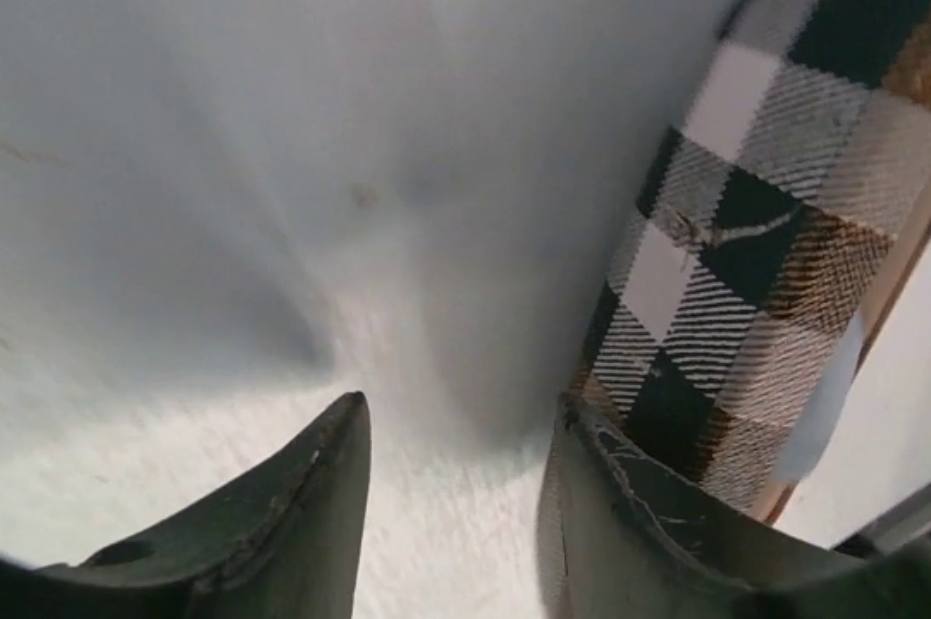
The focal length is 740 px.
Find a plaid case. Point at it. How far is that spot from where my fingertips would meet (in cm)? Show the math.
Where the fingertips would meet: at (460, 407), depth ~ 14.9 cm
Plaid case: at (795, 162), depth ~ 12.7 cm
Ahead = object depth - fingertip depth = 12.7 - 14.9 = -2.2 cm
Right of the fingertips ~ 5.8 cm
Down from the fingertips ~ -4.5 cm
Total distance = sqrt(ahead**2 + right**2 + down**2) = sqrt((-2.2)**2 + 5.8**2 + (-4.5)**2) = 7.7 cm
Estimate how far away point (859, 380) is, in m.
0.267
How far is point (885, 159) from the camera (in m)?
0.122
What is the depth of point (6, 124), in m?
0.106
